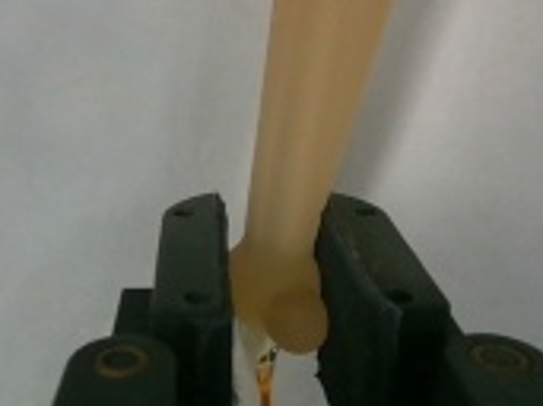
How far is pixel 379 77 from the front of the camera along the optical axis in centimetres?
12.1

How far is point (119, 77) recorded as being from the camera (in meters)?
0.12

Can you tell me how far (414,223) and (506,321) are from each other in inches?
0.89

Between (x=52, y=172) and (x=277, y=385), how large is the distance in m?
0.06

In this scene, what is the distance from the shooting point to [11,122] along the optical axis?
126 millimetres

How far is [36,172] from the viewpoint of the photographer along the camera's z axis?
12.6 cm

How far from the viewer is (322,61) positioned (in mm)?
87

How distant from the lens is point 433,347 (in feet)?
0.25

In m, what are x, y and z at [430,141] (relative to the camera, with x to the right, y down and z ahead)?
(0.027, -0.011, 0.121)

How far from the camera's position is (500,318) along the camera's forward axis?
12.1cm

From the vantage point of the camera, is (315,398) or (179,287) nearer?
(179,287)

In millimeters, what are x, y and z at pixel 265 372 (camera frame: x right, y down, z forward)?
(-1, 26, 105)

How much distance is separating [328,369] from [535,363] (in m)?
0.03

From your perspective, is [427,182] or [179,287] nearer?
[179,287]

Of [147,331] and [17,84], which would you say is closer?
[147,331]

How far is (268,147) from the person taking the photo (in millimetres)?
92

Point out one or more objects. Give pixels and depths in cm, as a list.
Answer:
- tan spoon (341, 61): 8.7 cm

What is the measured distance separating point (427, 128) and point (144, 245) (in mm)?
54
